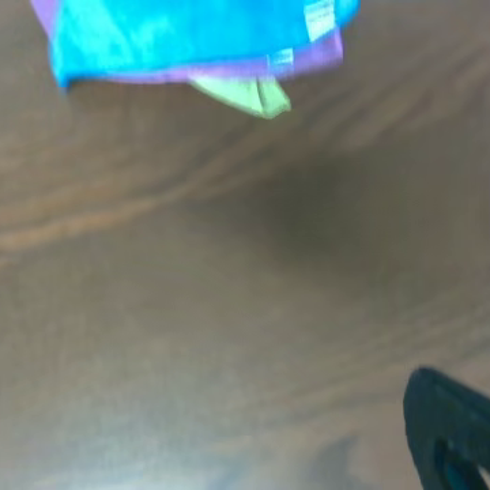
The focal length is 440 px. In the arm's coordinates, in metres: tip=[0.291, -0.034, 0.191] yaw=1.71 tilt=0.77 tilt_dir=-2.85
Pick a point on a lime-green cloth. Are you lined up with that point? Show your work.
Lime-green cloth: pixel (255, 95)
Spot straight below the gripper: (230, 397)
Error right in the image ~ 0.026 m
Error up in the image ~ 0.213 m
Image right, in the arm's axes = (cos(yaw), sin(yaw)) = (cos(1.71), sin(1.71)) = (-0.139, 0.990)
Image up, in the arm's axes = (-sin(yaw), cos(yaw)) = (-0.990, -0.139)
Move = error right * image right + error up * image up = 0.026 * (-0.139, 0.990) + 0.213 * (-0.990, -0.139) = (-0.214, -0.004) m
Goal = tip + move = (0.291, -0.034) + (-0.214, -0.004) = (0.077, -0.038) m
Distance to move = sqrt((-0.214)**2 + (-0.004)**2) = 0.214 m
Lined up (within 0.02 m)? 0.214 >= 0.02, so no
